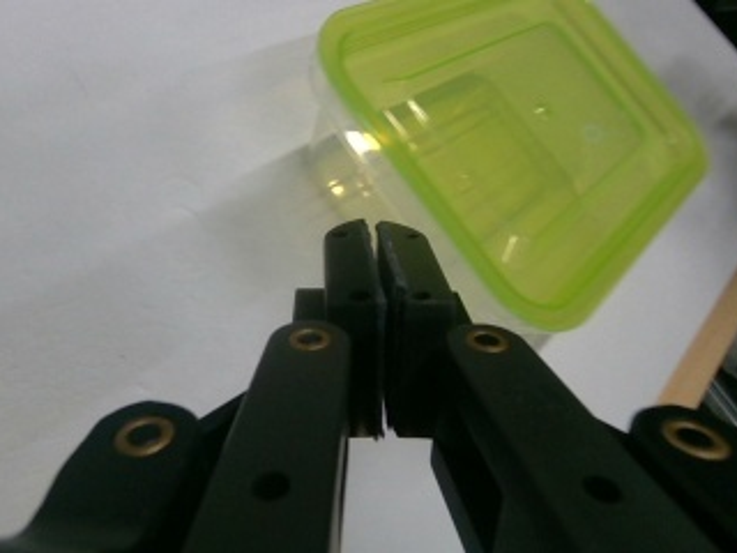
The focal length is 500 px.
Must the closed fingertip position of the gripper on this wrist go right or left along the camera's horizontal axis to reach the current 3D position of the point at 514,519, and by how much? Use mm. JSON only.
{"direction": "right", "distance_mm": 19}

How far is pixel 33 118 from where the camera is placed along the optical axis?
5.50 inches

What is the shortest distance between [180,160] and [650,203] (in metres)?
0.16

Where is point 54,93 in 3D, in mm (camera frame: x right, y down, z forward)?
(-96, -56, 146)

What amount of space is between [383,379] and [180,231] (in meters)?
0.09

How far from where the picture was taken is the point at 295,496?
5.0 cm

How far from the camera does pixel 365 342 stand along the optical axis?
86 mm

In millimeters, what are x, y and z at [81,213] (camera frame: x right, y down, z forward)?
(-81, -18, 136)

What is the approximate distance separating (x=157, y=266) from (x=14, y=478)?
62 millimetres

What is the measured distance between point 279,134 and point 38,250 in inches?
3.47

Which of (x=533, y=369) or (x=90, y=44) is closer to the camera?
(x=533, y=369)

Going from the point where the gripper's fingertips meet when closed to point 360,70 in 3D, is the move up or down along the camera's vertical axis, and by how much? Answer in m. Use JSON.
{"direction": "up", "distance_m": 0.054}

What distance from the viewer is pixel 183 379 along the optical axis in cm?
13.2

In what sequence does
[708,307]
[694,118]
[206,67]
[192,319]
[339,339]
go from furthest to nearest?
1. [694,118]
2. [708,307]
3. [206,67]
4. [192,319]
5. [339,339]

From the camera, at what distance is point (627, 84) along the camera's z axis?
21.0 cm

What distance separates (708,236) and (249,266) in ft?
0.86

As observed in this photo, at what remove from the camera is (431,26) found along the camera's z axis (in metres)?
0.17

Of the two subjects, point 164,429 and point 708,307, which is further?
point 708,307

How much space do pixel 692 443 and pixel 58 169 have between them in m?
0.16

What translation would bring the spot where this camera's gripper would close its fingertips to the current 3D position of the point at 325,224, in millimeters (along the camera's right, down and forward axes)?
(-13, -13, 65)

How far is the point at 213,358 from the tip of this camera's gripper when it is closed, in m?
0.06

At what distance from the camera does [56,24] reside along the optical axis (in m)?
0.15

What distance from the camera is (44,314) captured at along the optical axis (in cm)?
12.2

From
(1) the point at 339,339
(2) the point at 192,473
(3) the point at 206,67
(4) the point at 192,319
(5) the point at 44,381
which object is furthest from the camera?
(3) the point at 206,67

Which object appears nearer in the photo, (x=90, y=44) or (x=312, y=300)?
(x=312, y=300)

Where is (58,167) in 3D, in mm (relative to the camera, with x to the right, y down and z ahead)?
(-89, -32, 138)

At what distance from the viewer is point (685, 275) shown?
10.38 inches
